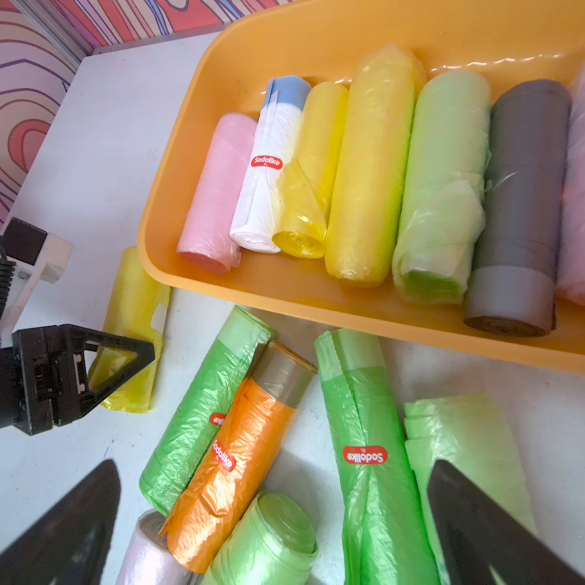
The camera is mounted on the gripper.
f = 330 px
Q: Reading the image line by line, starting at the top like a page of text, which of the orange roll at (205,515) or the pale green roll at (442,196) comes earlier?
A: The pale green roll.
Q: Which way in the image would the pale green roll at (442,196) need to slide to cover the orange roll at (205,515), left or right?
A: Left.
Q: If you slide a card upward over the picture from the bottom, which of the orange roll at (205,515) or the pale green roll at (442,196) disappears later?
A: The pale green roll.
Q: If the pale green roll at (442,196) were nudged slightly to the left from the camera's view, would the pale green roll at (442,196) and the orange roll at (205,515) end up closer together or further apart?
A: Closer together.
